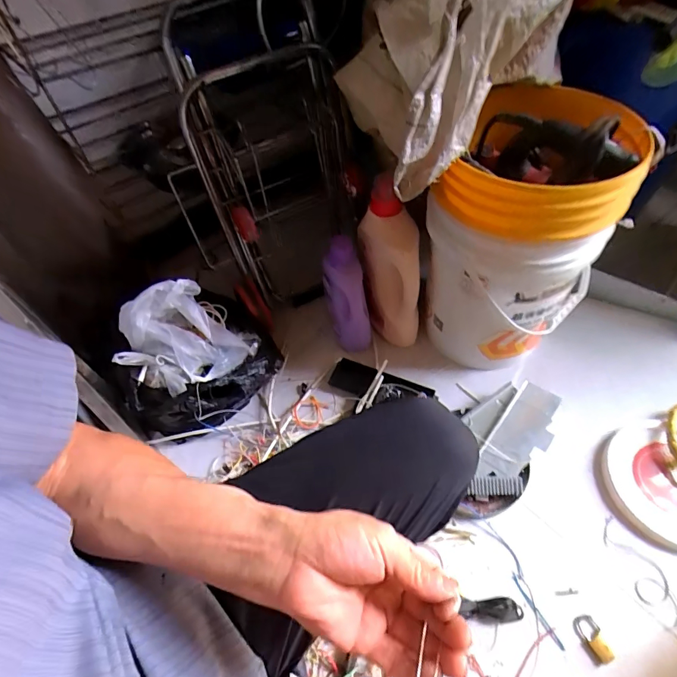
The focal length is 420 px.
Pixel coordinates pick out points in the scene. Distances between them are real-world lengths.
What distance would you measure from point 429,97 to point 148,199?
662mm

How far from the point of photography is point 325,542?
283 millimetres

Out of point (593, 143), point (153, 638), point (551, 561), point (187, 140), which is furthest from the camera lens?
point (187, 140)

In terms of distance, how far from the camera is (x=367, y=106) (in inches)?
26.74

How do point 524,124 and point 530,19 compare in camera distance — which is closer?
point 530,19

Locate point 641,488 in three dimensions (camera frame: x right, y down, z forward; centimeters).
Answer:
(53.2, 26.3, 73.7)

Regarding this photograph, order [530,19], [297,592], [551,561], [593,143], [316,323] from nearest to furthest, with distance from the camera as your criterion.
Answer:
1. [297,592]
2. [530,19]
3. [593,143]
4. [551,561]
5. [316,323]

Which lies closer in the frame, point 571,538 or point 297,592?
point 297,592

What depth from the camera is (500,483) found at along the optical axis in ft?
2.46

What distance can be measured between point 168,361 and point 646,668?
90.5 cm

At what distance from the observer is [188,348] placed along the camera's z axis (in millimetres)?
785

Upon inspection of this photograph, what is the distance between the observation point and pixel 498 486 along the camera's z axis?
0.75 m

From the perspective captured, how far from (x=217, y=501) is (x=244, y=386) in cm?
46.8

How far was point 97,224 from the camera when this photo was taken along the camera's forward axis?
79.0cm

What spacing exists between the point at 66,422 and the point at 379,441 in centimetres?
27.3

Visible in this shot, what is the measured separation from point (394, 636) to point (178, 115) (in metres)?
0.83

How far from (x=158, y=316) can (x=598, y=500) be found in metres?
0.85

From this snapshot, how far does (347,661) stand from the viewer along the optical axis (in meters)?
0.63

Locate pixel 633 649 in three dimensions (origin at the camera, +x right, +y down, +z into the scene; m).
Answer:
(0.431, 0.454, 0.611)

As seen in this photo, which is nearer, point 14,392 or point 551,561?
point 14,392

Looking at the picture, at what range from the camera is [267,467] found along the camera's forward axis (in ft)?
1.44

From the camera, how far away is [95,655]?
24.8cm

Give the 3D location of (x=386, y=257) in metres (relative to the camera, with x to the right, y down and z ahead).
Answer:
(0.095, -0.160, 0.825)
